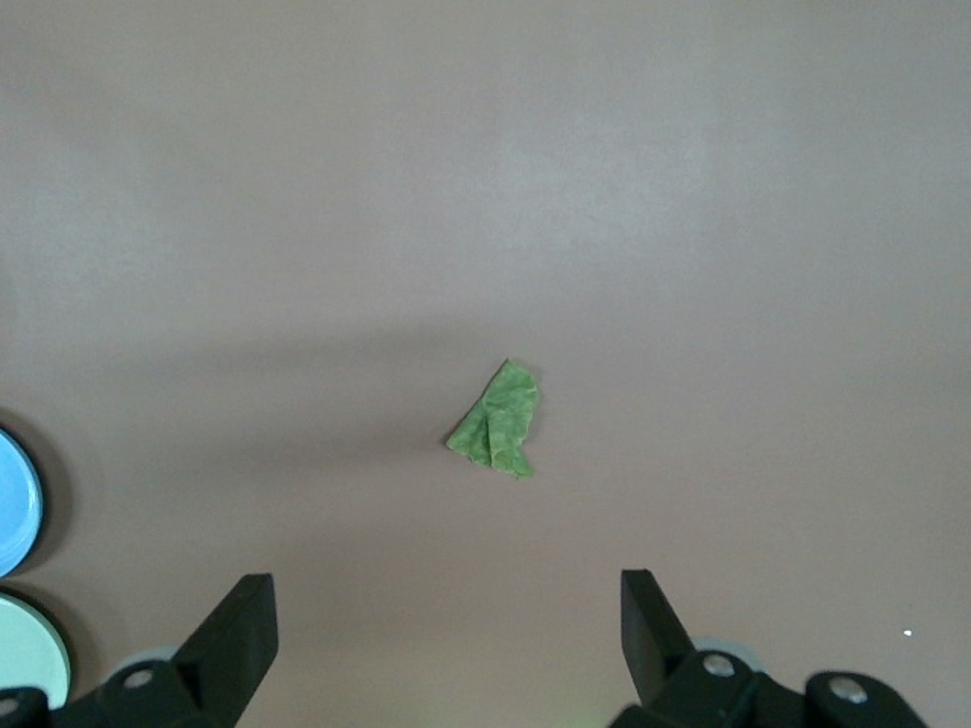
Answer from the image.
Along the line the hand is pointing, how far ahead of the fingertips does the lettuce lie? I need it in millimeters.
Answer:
429
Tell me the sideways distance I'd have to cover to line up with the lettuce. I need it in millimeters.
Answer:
23 to the right
